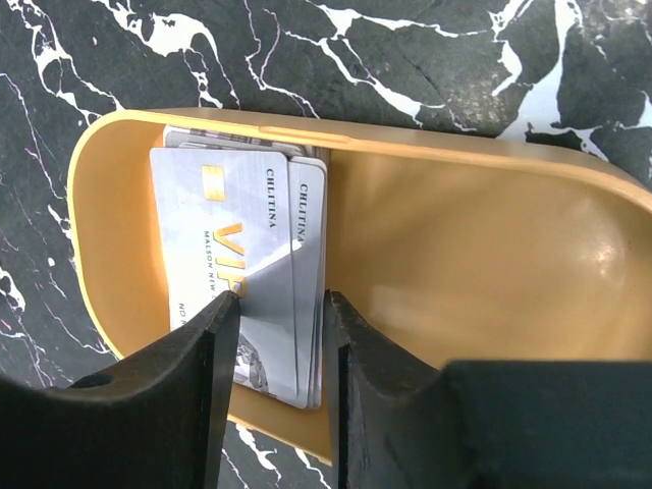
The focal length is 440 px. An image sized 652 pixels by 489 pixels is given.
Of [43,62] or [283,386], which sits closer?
[283,386]

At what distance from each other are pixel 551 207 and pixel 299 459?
15.9cm

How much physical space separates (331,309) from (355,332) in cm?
2.3

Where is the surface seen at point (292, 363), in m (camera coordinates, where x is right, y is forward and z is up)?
(-0.011, 0.149, -0.040)

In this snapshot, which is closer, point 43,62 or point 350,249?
point 350,249

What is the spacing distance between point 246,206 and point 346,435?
0.077m

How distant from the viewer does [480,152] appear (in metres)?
0.102

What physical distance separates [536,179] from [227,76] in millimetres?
111

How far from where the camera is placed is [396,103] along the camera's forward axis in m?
0.140

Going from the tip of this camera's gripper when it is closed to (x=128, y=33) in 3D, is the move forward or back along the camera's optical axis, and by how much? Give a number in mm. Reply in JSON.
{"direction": "forward", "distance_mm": 27}

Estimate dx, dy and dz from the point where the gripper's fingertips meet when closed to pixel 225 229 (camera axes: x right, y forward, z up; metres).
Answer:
(-0.017, -0.007, 0.024)

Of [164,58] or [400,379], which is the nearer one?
[400,379]

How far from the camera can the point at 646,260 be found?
0.392 feet

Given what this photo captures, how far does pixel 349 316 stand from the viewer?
115 mm

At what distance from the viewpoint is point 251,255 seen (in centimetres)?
14.1

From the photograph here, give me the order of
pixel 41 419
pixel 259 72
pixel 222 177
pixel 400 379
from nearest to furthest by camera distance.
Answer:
pixel 41 419 < pixel 400 379 < pixel 222 177 < pixel 259 72

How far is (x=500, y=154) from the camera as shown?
9.9 cm

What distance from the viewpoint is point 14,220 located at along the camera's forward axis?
250 mm

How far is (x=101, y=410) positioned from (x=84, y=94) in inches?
7.71

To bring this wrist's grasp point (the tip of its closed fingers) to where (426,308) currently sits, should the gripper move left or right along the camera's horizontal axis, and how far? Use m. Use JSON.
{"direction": "right", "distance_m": 0.050}

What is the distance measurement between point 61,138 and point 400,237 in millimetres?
175

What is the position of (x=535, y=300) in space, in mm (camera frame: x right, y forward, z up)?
(63, 137, -17)

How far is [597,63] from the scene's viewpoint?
0.381 ft

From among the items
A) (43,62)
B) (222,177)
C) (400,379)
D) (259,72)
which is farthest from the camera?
(43,62)

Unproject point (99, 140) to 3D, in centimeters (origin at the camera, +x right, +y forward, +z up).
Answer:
(-7.6, 14.4, 3.5)

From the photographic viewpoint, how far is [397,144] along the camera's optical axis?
10.6 centimetres

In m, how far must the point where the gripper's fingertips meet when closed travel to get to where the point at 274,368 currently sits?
0.024
